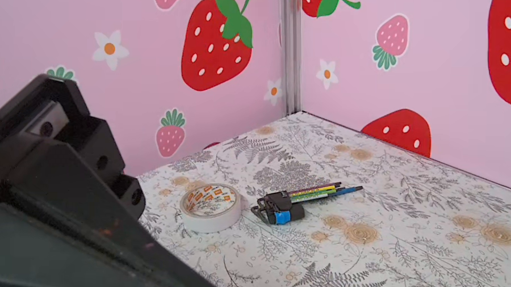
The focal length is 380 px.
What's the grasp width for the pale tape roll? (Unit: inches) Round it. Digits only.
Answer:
4
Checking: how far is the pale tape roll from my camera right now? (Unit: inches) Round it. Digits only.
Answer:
23
